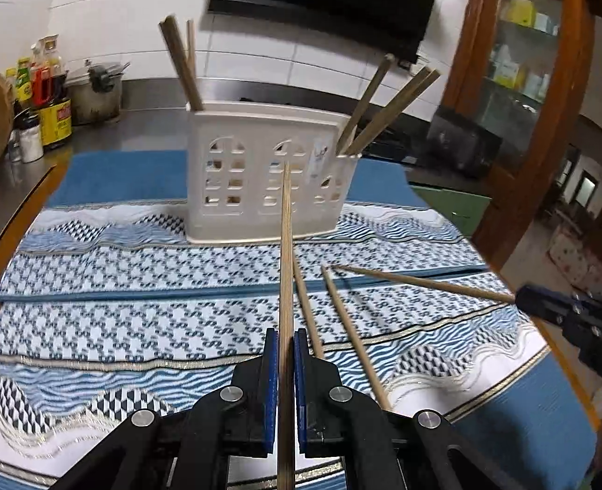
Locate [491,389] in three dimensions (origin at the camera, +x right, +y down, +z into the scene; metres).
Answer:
(0.203, 0.145, 0.224)

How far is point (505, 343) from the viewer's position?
28.4cm

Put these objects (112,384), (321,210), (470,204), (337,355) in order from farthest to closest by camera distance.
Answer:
(470,204)
(321,210)
(337,355)
(112,384)

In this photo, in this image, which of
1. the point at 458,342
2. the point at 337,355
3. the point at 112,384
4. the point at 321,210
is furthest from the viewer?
the point at 321,210

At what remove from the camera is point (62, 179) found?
35.6 cm

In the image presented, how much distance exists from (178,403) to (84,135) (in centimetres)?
77.8

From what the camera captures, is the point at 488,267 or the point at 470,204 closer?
the point at 488,267

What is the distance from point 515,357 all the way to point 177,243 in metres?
0.429

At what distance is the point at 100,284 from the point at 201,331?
111 mm

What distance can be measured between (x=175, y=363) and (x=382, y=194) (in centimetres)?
44.8

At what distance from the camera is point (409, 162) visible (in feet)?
2.982

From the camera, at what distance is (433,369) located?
0.234 metres

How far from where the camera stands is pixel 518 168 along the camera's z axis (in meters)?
0.982

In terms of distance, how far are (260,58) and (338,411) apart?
3.774ft

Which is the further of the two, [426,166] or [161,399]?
[426,166]

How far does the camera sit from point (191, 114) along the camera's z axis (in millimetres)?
220

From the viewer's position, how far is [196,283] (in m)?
0.253

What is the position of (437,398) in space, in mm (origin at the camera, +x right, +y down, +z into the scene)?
(124, 134, 209)

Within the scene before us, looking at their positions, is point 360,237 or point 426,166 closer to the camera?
point 360,237

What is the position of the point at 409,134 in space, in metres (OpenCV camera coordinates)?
(0.556, -0.568, 1.321)

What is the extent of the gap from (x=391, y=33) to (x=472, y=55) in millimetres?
523

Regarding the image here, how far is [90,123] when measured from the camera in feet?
2.118

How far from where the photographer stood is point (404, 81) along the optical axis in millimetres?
1164
